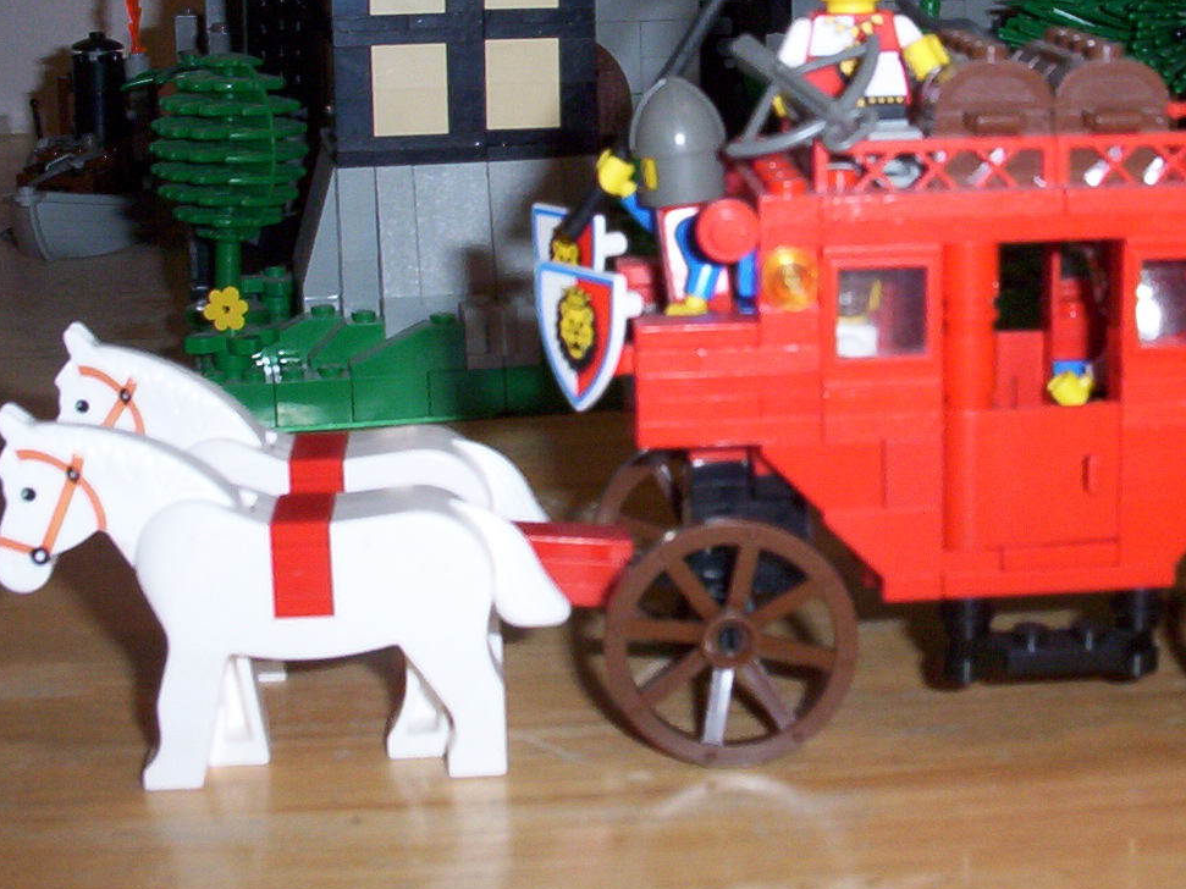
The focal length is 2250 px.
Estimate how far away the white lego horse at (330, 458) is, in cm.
32.0
